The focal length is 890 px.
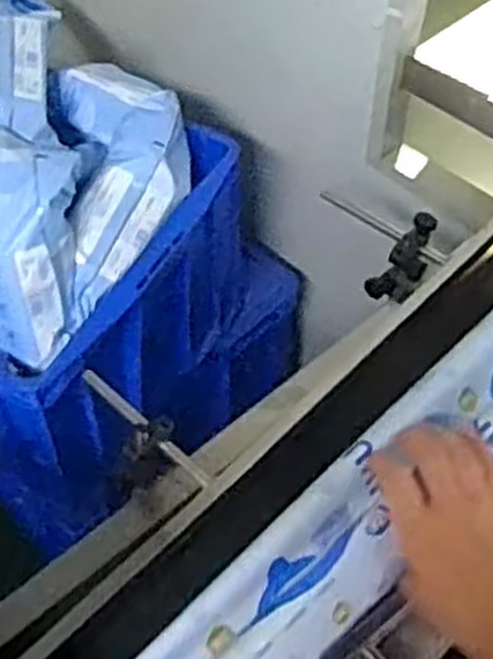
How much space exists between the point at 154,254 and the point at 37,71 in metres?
0.28

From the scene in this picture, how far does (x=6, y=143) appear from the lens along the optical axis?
0.98 meters

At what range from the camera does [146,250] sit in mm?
1049

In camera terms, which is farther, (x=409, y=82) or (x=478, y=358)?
(x=409, y=82)

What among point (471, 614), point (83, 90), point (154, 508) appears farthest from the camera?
point (83, 90)

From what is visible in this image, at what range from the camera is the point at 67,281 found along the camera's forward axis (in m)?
1.00

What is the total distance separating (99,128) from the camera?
1.12m

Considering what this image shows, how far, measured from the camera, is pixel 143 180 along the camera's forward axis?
3.498 ft

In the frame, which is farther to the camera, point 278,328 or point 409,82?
point 278,328

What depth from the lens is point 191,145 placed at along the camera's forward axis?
3.826 ft

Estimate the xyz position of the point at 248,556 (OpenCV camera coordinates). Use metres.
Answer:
(0.001, 0.142, 0.571)

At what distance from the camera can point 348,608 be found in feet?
1.80

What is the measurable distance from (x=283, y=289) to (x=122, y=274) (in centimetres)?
49.3

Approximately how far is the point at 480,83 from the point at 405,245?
0.29 m

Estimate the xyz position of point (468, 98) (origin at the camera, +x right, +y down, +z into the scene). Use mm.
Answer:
(270, -282, 1084)

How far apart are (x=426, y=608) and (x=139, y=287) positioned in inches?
23.22

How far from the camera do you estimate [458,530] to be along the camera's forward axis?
1.836 ft

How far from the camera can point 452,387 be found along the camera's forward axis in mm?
666

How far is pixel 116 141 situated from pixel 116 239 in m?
0.14

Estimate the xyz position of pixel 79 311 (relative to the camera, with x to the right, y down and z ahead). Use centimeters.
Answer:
(-19.5, -2.1, 102.0)

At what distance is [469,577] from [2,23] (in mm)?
870

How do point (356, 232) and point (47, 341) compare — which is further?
point (356, 232)

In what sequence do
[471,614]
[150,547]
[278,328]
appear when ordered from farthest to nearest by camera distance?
[278,328] > [150,547] > [471,614]
